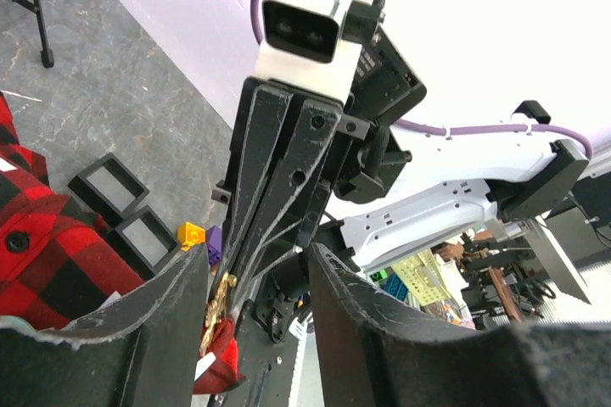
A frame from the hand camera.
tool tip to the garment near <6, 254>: 16.7 cm.
